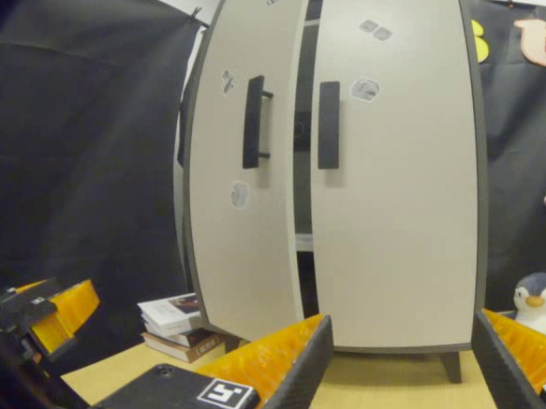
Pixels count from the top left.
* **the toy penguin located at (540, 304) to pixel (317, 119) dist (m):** 0.628
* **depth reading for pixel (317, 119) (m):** 0.431
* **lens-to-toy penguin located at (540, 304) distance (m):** 0.414
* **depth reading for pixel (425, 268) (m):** 0.389
